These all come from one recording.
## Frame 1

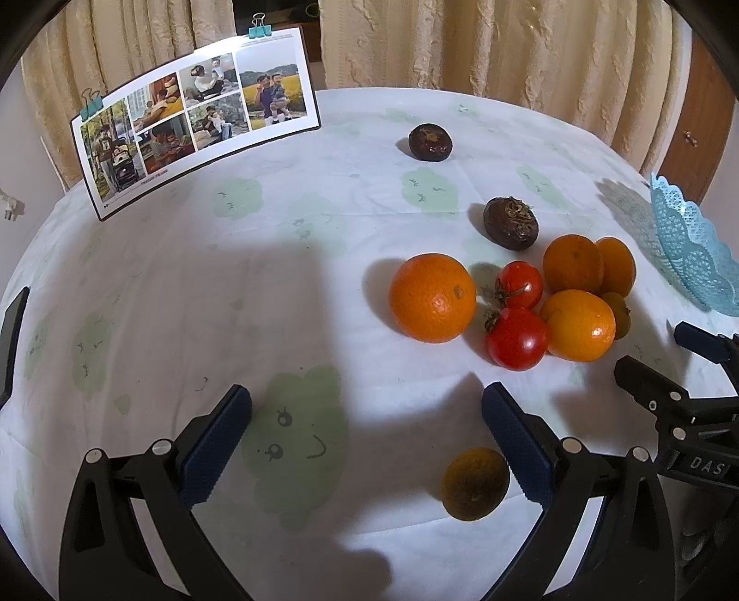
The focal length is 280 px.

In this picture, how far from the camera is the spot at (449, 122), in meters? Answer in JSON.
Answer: {"result_m": 0.298}
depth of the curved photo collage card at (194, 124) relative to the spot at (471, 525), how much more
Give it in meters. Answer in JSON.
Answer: {"result_m": 0.138}
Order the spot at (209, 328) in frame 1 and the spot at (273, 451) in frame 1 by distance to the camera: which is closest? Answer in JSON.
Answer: {"result": "spot at (273, 451) in frame 1"}
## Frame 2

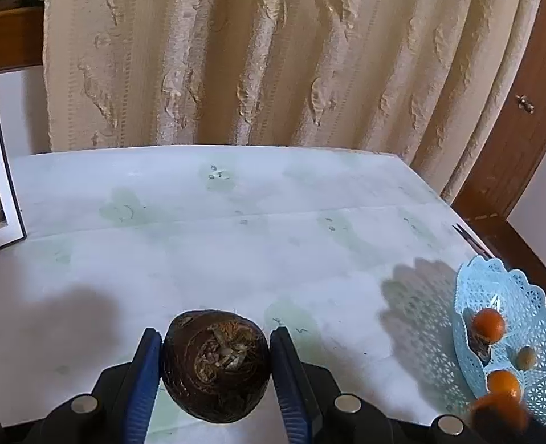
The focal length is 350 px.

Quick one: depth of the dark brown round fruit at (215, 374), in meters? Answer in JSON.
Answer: {"result_m": 0.099}
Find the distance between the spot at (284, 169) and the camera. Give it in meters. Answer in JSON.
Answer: {"result_m": 0.450}
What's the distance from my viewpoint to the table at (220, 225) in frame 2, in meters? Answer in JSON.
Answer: {"result_m": 0.338}
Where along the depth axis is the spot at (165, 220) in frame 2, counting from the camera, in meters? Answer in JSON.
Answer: {"result_m": 0.323}
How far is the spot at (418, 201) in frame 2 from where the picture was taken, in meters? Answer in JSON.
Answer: {"result_m": 0.509}
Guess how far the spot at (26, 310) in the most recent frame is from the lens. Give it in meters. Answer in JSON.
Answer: {"result_m": 0.207}
